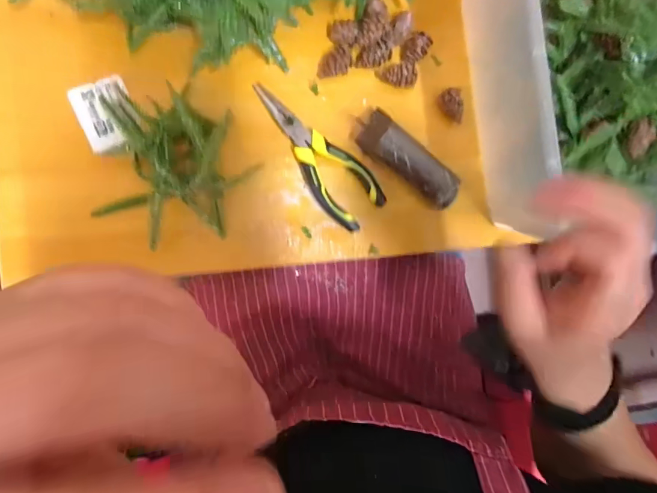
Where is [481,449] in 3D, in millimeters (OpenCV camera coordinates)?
(102, 136, 270)

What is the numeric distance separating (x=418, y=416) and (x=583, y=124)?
0.312m

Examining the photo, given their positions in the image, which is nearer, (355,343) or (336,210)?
(336,210)

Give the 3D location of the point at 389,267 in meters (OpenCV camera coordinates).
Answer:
(0.069, 0.024, 0.455)

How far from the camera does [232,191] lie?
1.271ft

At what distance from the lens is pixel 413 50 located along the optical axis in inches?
15.55

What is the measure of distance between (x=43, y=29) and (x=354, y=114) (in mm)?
284

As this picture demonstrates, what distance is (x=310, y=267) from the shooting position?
17.84 inches

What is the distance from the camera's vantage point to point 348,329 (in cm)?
47.5

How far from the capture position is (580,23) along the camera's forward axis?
37.0 cm

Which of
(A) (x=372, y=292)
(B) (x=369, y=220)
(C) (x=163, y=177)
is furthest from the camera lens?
(A) (x=372, y=292)

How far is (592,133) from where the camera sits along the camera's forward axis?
0.372m

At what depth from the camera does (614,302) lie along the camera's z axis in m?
0.187

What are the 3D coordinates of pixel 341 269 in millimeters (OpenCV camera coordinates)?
(15, 25, 459)

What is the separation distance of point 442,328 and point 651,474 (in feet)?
0.693

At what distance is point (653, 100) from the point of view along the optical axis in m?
0.343

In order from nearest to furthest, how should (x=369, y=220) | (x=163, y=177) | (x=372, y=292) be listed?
(x=163, y=177) < (x=369, y=220) < (x=372, y=292)

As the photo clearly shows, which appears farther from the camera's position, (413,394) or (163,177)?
(413,394)

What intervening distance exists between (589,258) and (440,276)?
0.265 m

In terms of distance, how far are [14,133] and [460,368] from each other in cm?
49.5

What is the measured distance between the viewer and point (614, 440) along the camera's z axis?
0.301 metres

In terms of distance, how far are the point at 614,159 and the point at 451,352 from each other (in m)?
0.252

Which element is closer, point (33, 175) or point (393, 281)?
point (33, 175)
